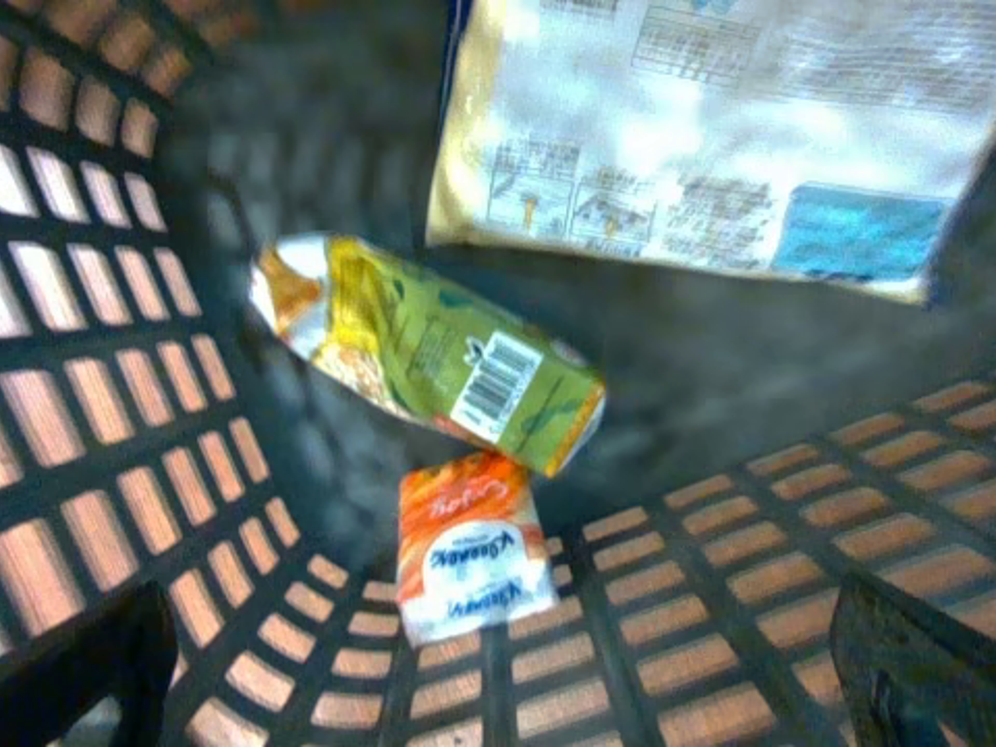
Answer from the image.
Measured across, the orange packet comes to 5.1 centimeters.
